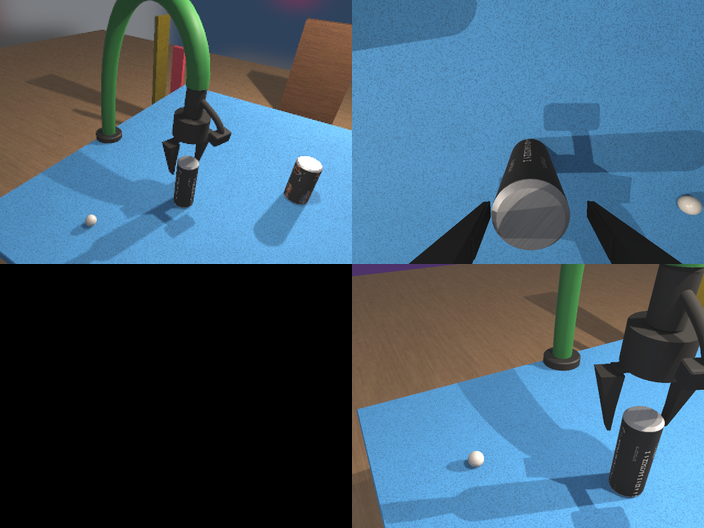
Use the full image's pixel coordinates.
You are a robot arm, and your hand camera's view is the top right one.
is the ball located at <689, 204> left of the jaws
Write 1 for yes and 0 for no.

0

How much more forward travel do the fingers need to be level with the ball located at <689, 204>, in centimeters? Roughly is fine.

10 cm

